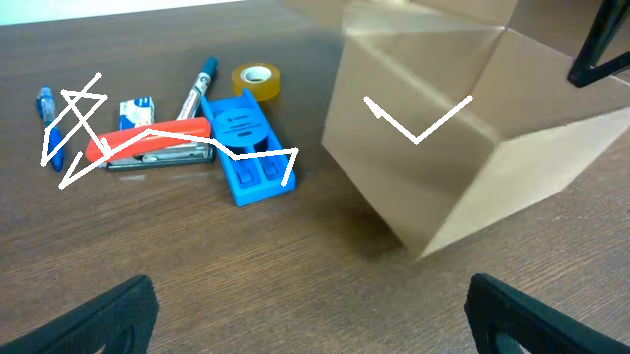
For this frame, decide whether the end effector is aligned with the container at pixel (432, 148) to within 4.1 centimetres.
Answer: No.
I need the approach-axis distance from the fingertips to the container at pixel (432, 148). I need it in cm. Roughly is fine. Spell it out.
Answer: Ten centimetres.
